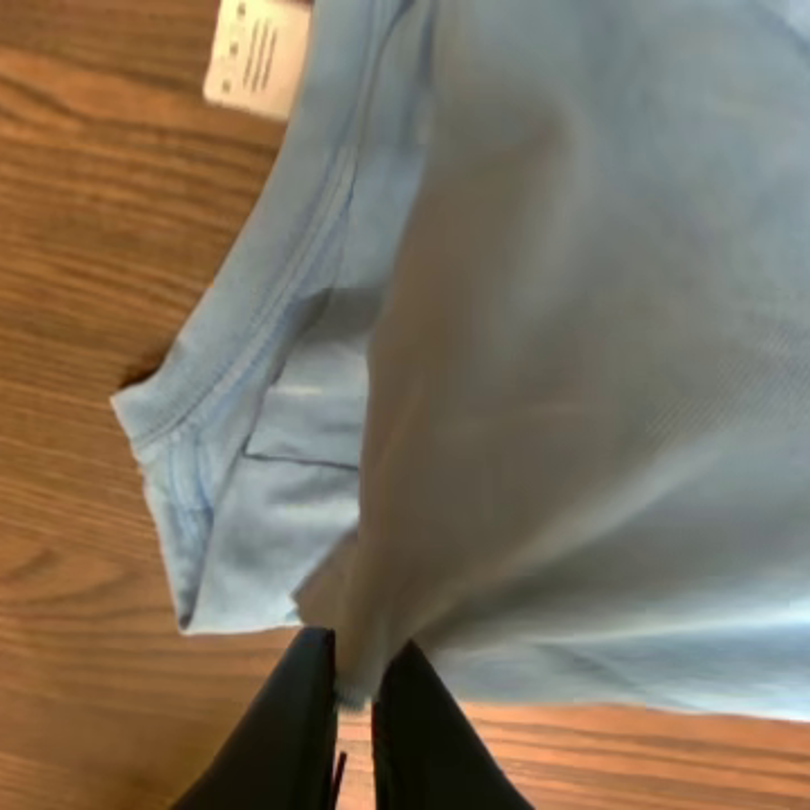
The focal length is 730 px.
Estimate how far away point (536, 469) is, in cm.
19.4
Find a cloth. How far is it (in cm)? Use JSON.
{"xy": [685, 221], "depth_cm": 17.6}
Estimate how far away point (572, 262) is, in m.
0.18
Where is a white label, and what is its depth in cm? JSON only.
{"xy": [259, 41], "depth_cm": 17.7}
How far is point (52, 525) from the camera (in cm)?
25.4
